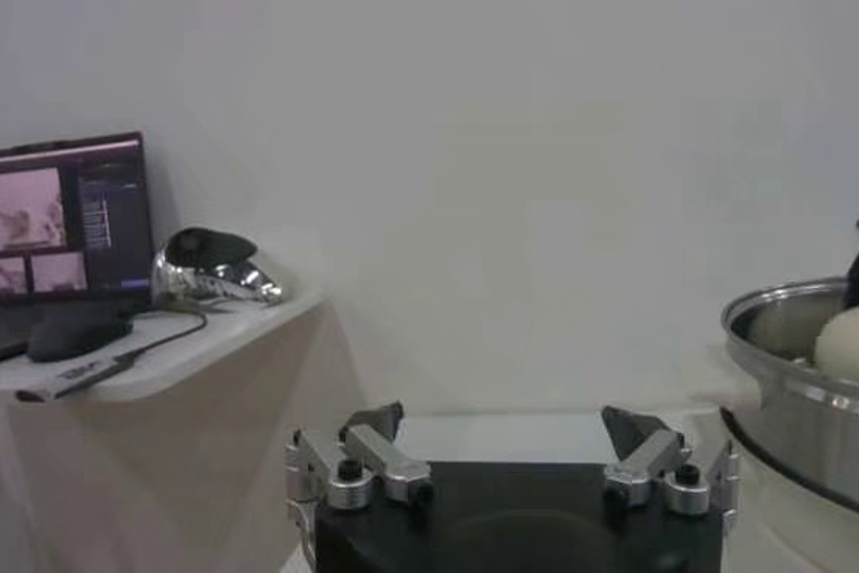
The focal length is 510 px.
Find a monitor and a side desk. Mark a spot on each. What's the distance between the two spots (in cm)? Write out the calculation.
Monitor: pixel (67, 209), depth ≈ 77.2 cm
Side desk: pixel (159, 355), depth ≈ 50.8 cm
Offset across the image ≈ 36.3 cm
Depth offset = 77.2 − 50.8 = 26.4 cm
Total distance = √(offset across the image² + depth offset²) = √(36.3² + 26.4²) = 44.9 cm
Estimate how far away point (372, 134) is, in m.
0.711
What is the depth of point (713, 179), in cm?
65.5
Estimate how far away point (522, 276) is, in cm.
71.5
